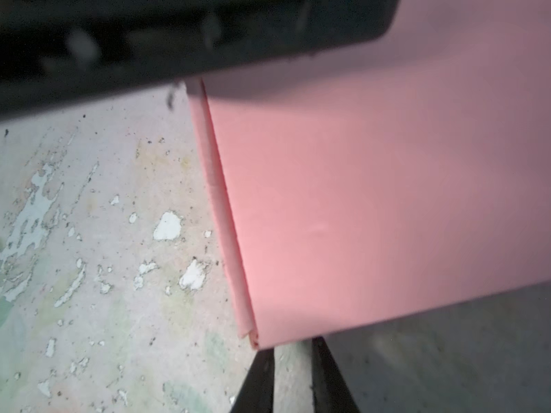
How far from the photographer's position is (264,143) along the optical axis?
77 mm

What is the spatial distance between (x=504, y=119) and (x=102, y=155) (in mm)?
237

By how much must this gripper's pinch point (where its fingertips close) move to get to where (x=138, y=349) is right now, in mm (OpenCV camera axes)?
(-88, 27, 52)

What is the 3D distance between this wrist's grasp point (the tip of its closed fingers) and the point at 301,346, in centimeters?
1.8

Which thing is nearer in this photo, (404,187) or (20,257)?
(404,187)

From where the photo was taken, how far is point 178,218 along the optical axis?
0.489ft

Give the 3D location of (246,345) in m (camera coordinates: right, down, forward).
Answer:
(-0.015, 0.066, 0.117)

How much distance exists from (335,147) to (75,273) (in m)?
0.204

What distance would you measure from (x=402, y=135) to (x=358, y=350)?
0.084 metres

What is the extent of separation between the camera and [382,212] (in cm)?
6.9

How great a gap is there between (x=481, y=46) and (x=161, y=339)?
7.50 inches

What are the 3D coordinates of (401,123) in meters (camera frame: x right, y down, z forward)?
(0.040, -0.024, 0.072)

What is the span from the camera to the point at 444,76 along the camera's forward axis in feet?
0.238

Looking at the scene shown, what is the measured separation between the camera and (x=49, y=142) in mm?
221

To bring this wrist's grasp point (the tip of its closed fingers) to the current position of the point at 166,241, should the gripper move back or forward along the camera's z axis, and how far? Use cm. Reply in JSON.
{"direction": "forward", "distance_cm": 5.8}

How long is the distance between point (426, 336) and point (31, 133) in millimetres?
341

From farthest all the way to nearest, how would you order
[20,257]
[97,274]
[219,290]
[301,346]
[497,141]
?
[20,257] > [97,274] > [219,290] > [301,346] > [497,141]

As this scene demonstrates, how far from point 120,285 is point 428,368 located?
0.178m

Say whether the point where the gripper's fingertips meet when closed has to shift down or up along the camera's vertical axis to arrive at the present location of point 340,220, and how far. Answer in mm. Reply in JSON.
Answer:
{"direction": "up", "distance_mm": 50}

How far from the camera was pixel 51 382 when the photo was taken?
0.553 feet

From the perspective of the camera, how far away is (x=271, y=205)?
2.91 inches

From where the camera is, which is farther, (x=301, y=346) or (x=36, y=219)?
(x=36, y=219)

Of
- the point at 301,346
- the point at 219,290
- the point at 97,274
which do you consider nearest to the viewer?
the point at 301,346

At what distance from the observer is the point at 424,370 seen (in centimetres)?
8.7

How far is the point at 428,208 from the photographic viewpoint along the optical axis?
0.222 feet

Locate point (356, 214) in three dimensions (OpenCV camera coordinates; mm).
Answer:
(25, 3, 70)

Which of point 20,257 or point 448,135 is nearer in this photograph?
point 448,135
